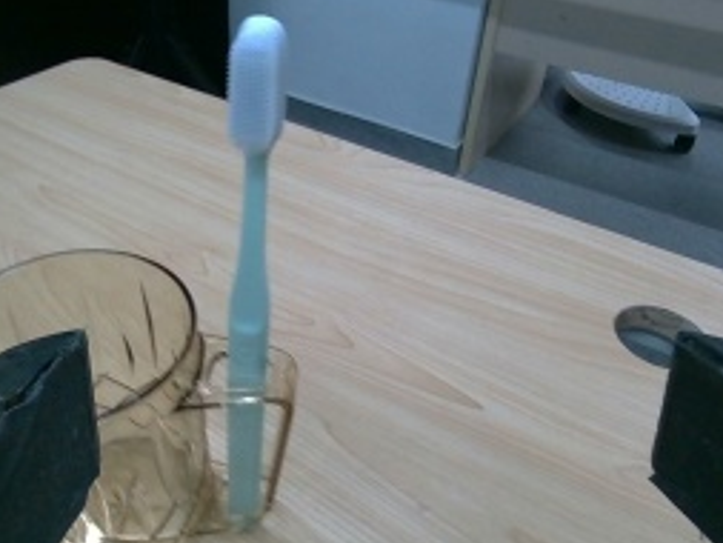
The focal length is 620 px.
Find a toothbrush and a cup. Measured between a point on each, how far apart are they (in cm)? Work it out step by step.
Toothbrush: pixel (258, 50), depth ≈ 13.9 cm
Cup: pixel (110, 292), depth ≈ 22.2 cm
Offset in the image plane ≈ 8.0 cm
Depth offset = 22.2 - 13.9 = 8.3 cm
Total distance = √(offset in the image plane² + depth offset²) = √(8.0² + 8.3²) = 11.5 cm
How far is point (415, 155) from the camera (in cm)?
166.9
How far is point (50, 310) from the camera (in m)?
0.22
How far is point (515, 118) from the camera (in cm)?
185.1
